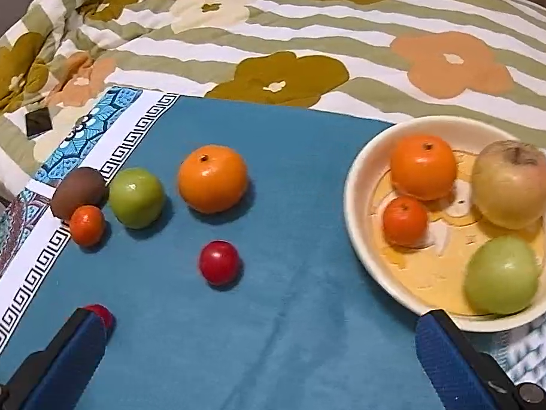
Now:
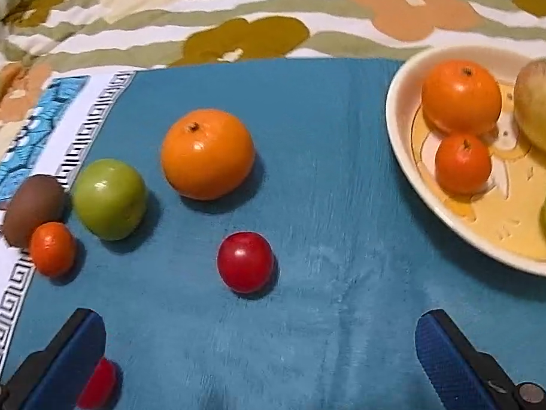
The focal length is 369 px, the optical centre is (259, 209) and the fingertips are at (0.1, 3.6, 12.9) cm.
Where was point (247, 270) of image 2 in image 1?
[218, 269]
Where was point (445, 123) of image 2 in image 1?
[402, 186]
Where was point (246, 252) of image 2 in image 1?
[220, 255]
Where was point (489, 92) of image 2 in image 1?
[445, 165]
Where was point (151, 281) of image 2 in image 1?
[152, 262]
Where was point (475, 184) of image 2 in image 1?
[410, 240]
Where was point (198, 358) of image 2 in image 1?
[170, 323]
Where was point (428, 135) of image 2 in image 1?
[389, 193]
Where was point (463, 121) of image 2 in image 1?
[418, 187]
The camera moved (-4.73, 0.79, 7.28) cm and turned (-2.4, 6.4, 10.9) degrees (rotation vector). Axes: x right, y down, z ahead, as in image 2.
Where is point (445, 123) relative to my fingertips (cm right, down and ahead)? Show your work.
In image 1: (402, 186)
Lens distortion: too large to triangulate
Estimated depth ~ 21.4 cm
Right of the camera ~ 12.2 cm
Down from the camera ~ -5.6 cm
From the fingertips = (right, down, depth) - fingertips = (12.2, -5.6, 21.4) - (0.1, 3.6, 12.9) = (12.1, -9.2, 8.5) cm
Is that point where the fingertips would close? no
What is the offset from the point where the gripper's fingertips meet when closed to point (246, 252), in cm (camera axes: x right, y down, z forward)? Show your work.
In image 1: (220, 255)
Lens distortion: small
Without the rotation = (220, 255) rotated by (2.4, -6.4, -10.9) degrees = (186, 251)
Shift in x = 186 - 246 = -60 px
Pixels from centre = 186 - 259 = -73 px
Depth = (focal length * move right - pixels from centre * move ahead) / shift = (369 * (-4.73) - (-73) * 7.28) / (-60) = (-1745.37 - (-531.44)) / (-60) = -1213.93 / (-60) = 20.2 cm
Right of the camera = (x - centre x) * depth / focal length = (246 - 259) * 20.2 / 369 = -0.7 cm
Down from the camera = (y - centre y) * depth / focal length = (252 - 209) * 20.2 / 369 = 2.4 cm
From the fingertips = (right, down, depth) - fingertips = (-0.7, 2.4, 20.2) - (0.1, 3.6, 12.9) = (-0.8, -1.2, 7.3) cm
Is that point where the fingertips would close? no
